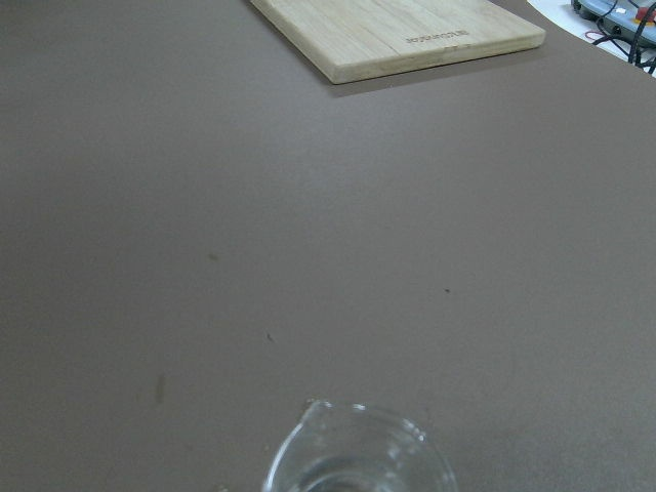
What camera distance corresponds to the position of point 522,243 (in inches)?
10.92

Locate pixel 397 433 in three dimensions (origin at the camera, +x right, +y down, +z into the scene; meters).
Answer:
(0.028, 0.077, 0.193)

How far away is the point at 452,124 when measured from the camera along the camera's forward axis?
36.6 cm

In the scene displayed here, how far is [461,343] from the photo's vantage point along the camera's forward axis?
8.90 inches

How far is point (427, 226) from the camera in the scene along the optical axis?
0.28 m

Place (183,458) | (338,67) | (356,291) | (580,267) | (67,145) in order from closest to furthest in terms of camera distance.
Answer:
1. (183,458)
2. (356,291)
3. (580,267)
4. (67,145)
5. (338,67)

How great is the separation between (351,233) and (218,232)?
76 millimetres

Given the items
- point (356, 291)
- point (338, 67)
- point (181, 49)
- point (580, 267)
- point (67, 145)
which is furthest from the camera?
point (181, 49)

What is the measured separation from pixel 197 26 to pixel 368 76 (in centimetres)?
19.0

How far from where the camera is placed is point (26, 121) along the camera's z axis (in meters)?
0.34

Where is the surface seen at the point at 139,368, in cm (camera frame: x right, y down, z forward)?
(-8.3, 5.4, 20.7)

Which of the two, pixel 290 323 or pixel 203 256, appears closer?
pixel 290 323

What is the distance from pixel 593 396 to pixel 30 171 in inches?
13.25

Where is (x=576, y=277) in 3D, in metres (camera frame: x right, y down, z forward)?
(0.137, 0.018, 0.262)

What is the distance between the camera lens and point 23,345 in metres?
0.21

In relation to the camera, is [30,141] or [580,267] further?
[30,141]

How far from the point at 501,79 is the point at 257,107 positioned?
0.22 m

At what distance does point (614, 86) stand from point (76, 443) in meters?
0.49

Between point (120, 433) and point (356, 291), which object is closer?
point (120, 433)

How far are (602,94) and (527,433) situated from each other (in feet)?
1.13

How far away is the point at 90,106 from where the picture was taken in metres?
0.35

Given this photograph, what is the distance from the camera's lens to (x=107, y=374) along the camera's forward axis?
204 millimetres

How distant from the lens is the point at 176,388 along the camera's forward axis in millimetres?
201
